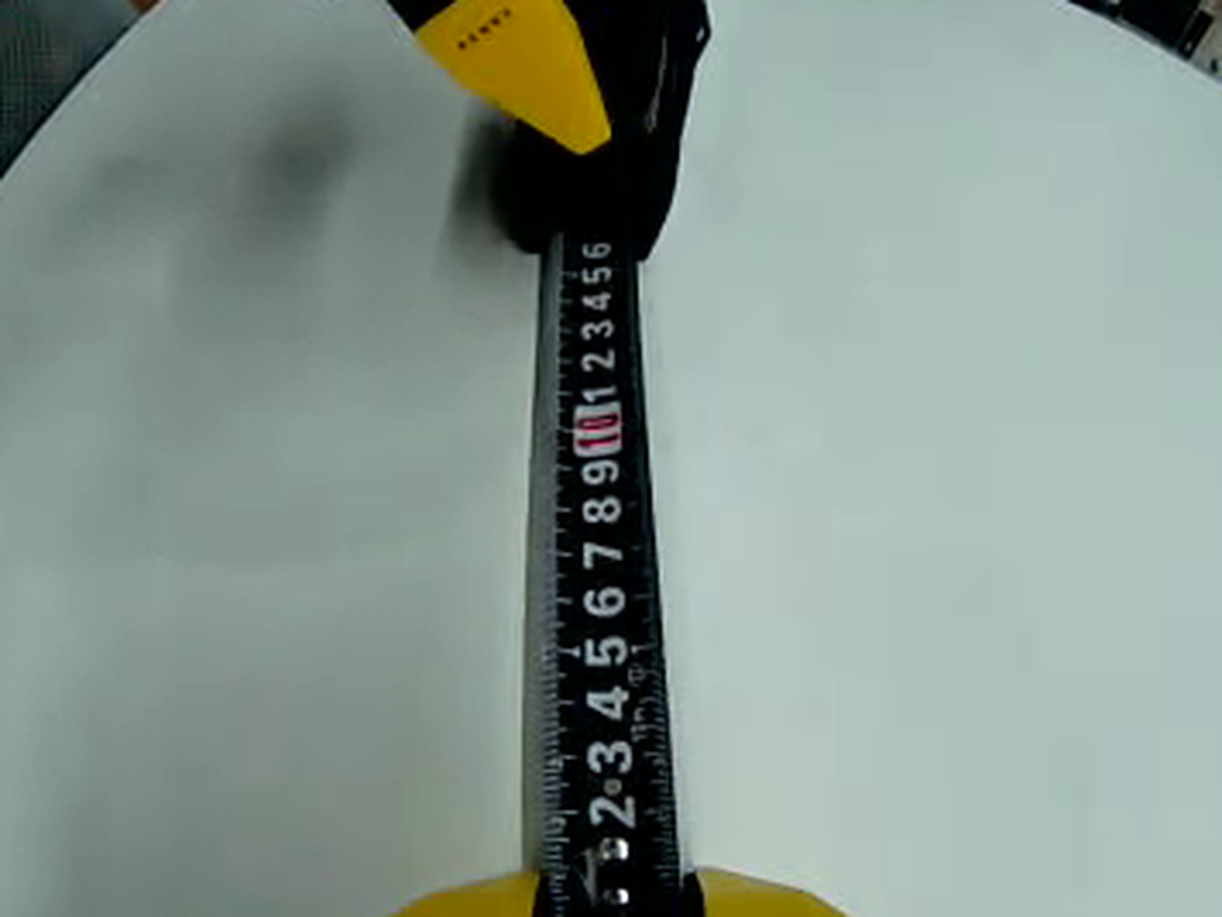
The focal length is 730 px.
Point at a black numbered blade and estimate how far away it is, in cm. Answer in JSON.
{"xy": [605, 712], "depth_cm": 12.7}
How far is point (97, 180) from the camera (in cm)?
20.0
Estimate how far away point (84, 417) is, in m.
0.156
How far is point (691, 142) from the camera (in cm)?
22.7
